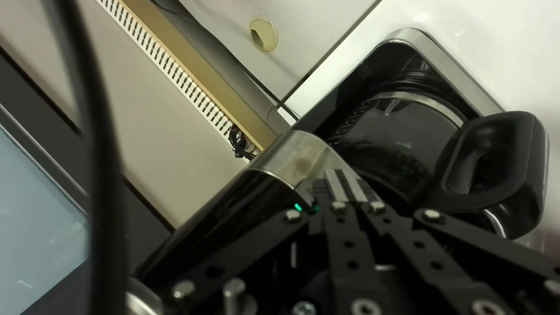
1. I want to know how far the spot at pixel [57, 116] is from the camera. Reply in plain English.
Looking through the camera, the spot at pixel [57, 116] is about 55.5 cm away.
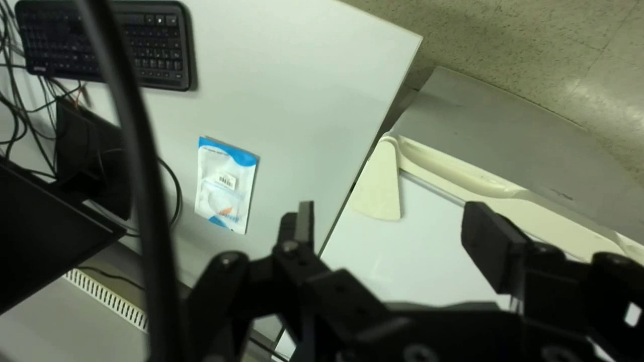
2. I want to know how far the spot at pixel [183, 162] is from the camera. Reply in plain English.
Looking through the camera, the spot at pixel [183, 162] is about 82.9 cm away.
